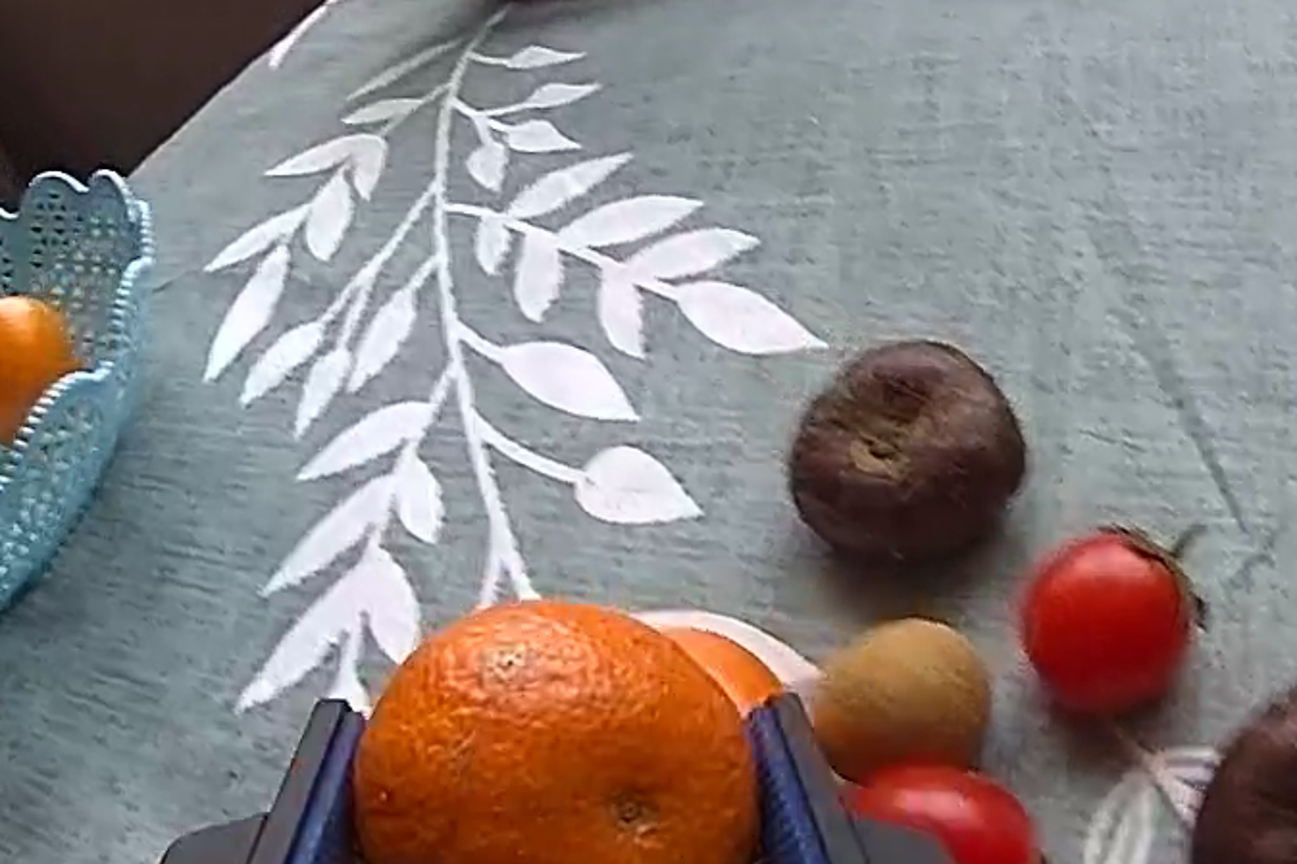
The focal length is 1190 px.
For grasp planning, which is the physically smaller object: the dark brown fruit at (905,455) or the cherry tomato at (1107,620)?
The cherry tomato
In image coordinates, is the cherry tomato at (1107,620) located right or left of the dark brown fruit at (905,455)?
Right
If the robot picked up the dark brown fruit at (905,455) and carried it over to the cherry tomato at (1107,620), would it move up or down in the image?
Down
